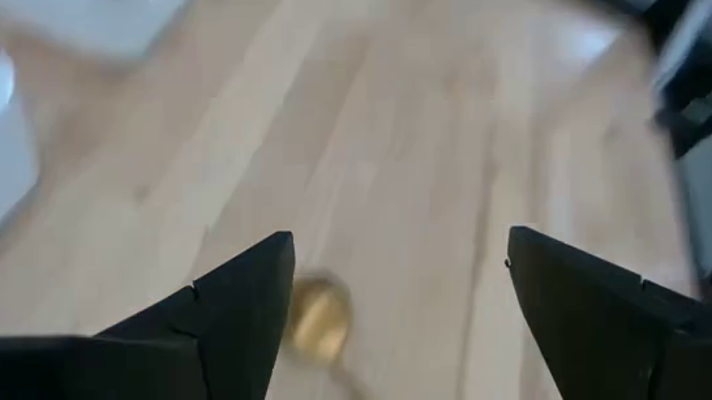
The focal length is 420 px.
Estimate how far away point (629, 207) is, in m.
0.418
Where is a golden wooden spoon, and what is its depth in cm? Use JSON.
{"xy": [320, 322], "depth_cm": 25.1}
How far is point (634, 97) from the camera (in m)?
0.531
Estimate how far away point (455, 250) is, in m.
0.326
